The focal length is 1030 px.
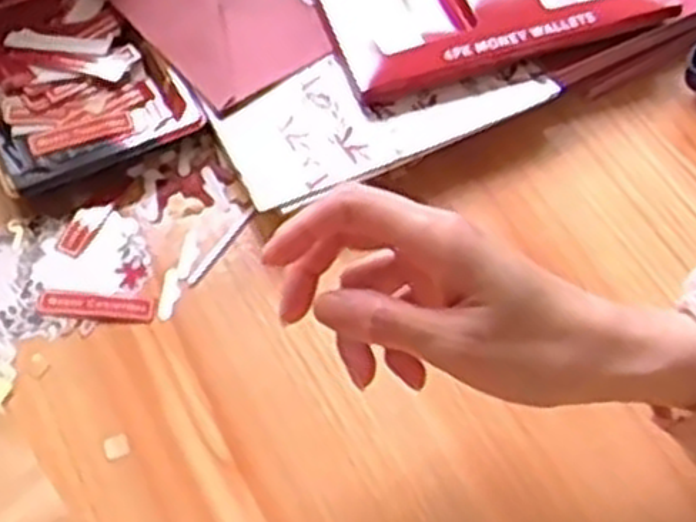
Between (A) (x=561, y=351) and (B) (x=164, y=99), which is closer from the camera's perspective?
(A) (x=561, y=351)

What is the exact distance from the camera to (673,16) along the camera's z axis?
23.40 inches

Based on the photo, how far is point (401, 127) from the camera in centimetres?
56.1

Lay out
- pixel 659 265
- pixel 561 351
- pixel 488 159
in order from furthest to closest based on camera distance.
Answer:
pixel 488 159 → pixel 659 265 → pixel 561 351

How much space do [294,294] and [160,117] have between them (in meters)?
0.213

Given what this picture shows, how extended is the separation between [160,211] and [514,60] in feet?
0.703

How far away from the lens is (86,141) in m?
0.590

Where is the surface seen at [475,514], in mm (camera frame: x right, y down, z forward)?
(57, 113, 466)

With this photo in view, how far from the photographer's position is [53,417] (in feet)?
1.624

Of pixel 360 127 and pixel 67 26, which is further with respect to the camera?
pixel 67 26

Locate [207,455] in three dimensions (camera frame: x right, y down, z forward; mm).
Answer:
(-65, 91, 485)

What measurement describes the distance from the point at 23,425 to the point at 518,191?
0.284 m

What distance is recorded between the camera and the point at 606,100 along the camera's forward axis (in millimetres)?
604

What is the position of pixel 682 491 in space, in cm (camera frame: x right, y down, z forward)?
(15.2, 10.5, 47.1)

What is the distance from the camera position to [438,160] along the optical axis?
1.949 feet

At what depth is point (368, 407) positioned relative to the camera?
1.632 ft

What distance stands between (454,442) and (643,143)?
0.217 m

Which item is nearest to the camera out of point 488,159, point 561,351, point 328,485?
point 561,351

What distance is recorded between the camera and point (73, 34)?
2.045ft

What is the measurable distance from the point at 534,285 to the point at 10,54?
369 millimetres

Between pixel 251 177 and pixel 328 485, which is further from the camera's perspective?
pixel 251 177

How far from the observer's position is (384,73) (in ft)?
1.847

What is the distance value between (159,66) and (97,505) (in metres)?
0.264
